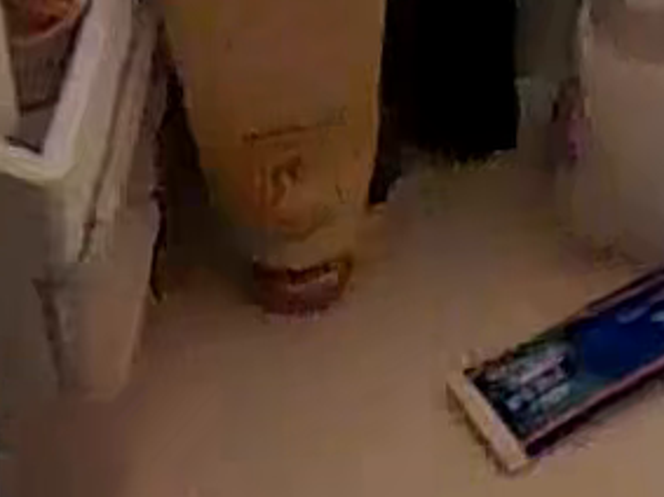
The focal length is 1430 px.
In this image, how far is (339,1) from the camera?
455 mm

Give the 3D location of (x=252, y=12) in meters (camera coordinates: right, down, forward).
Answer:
(-0.025, -0.074, 0.450)

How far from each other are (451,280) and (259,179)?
0.314 ft

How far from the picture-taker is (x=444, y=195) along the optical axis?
547mm

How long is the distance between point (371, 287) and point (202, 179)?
0.085 meters

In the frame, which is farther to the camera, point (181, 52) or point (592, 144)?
point (592, 144)

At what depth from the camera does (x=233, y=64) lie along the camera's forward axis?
1.512ft

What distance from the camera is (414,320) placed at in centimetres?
54.7

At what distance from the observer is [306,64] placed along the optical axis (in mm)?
469

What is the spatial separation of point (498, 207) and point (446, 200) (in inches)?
1.10

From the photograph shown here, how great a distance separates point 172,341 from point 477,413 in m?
0.110

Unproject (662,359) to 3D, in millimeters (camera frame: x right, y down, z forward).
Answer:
(118, 40, 505)

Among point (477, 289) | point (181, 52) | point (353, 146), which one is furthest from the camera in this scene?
point (477, 289)

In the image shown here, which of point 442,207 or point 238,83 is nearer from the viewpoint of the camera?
point 238,83

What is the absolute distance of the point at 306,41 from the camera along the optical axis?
1.519ft

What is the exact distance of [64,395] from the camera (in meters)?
0.442

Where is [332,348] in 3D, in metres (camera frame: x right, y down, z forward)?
(0.000, 0.037, 0.537)

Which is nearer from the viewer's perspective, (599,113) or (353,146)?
(353,146)

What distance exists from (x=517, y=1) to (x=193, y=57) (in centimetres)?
15.5

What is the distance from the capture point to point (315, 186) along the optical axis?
503 mm

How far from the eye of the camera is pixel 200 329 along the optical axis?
1.680 ft

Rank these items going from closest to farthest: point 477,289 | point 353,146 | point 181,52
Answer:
1. point 181,52
2. point 353,146
3. point 477,289

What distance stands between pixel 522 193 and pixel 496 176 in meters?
0.013
